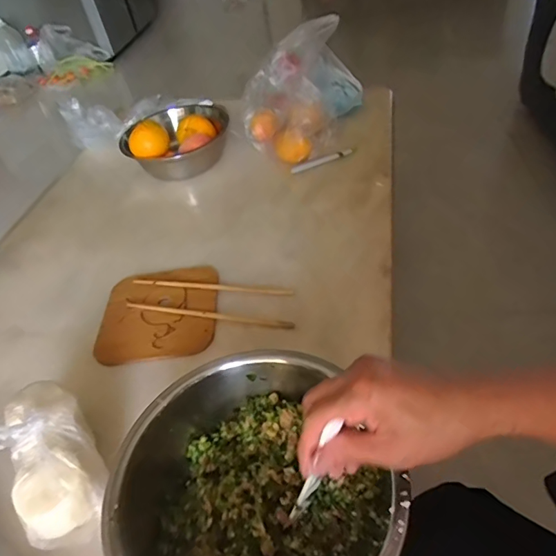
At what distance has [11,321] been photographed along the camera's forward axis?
676mm

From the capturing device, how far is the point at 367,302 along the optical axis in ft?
1.97

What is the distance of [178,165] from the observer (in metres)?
0.87

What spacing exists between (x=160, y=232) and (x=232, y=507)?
1.755ft

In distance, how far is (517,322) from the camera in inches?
39.83

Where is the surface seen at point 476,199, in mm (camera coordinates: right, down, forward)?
(606, -241, 1398)

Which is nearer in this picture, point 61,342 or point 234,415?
point 234,415

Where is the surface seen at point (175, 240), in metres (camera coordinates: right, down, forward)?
(-0.174, -0.065, 0.779)

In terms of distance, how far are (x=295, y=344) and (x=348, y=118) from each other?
23.86 inches

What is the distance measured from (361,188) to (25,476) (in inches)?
24.21

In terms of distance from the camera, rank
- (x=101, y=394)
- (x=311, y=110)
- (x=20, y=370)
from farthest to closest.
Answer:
1. (x=311, y=110)
2. (x=20, y=370)
3. (x=101, y=394)

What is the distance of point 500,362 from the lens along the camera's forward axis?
3.205 ft

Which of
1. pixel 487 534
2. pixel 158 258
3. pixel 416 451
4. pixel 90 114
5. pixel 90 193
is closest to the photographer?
pixel 416 451

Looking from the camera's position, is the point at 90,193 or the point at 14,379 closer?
the point at 14,379

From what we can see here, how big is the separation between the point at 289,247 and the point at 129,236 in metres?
0.31

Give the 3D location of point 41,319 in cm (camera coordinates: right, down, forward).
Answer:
(-35.0, 6.1, 67.8)

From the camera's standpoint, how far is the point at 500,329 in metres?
1.01

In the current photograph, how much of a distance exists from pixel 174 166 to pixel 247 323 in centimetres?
41.3

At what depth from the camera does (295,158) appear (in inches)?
34.19

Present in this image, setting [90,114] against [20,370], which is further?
[90,114]

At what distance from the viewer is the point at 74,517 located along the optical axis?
1.296 feet

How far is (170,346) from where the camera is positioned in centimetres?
59.0

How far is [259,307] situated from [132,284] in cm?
20.2
